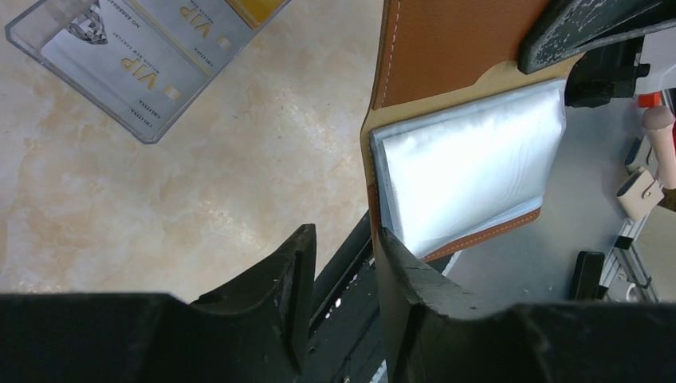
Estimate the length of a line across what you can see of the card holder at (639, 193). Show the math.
Real size ≈ 8.1 cm
Edge pixels: (624, 209), (654, 179)
Size in pixels = √((654 − 624)² + (209 − 179)²) = 42 px
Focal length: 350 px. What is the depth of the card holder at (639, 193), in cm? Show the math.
Distance from the camera = focal length × real size / size in pixels = 350 × 8.1 / 42 = 67.5 cm
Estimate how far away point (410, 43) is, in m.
0.10
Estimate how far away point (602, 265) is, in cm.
67.1
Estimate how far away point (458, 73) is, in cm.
12.0
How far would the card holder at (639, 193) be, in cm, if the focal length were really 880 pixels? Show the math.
Distance from the camera = focal length × real size / size in pixels = 880 × 8.1 / 42 = 169.7 cm
